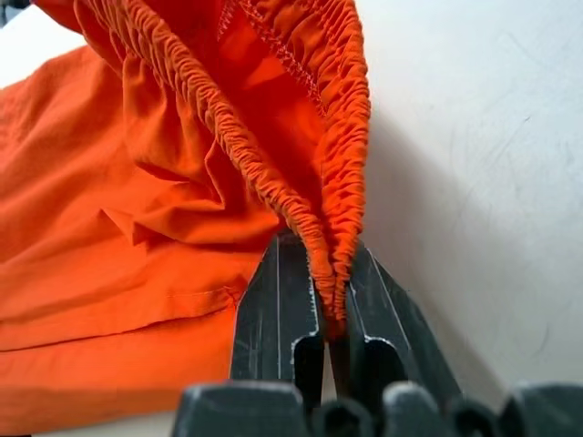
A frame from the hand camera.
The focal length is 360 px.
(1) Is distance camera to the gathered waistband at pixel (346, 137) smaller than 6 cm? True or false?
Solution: False.
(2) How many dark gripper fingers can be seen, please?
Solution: Two
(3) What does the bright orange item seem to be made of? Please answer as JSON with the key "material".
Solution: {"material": "fabric"}
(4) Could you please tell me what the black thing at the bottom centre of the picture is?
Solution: A robot gripper
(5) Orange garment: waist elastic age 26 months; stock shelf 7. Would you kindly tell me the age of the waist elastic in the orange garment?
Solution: 26 months
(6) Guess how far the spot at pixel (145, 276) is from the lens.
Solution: 15.3 cm.
